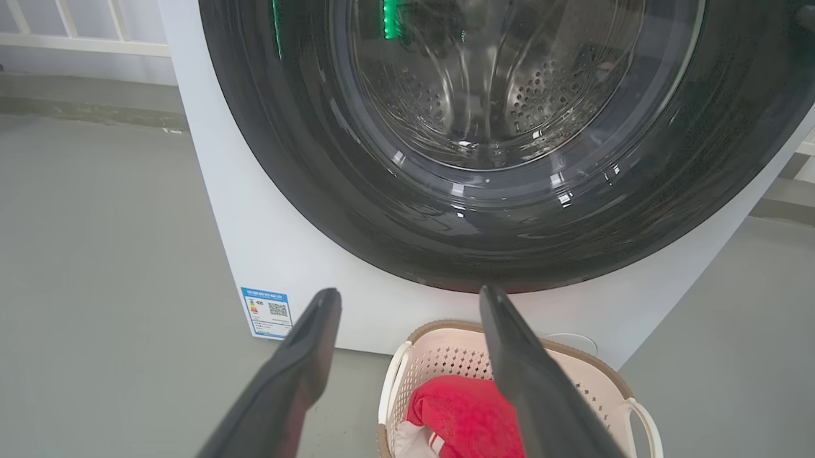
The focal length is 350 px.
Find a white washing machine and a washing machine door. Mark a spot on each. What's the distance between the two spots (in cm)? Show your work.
White washing machine: pixel (294, 263), depth ≈ 46.2 cm
Washing machine door: pixel (308, 169), depth ≈ 34.1 cm
Offset in the image plane ≈ 11.4 cm
Depth offset = 46.2 - 34.1 = 12.1 cm
Straight-line distance = √(offset in the image plane² + depth offset²) = √(11.4² + 12.1²) = 16.6 cm
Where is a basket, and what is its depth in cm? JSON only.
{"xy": [612, 382], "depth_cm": 42.7}
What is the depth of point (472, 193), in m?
0.380
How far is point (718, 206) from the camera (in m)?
0.301
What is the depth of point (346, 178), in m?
0.351
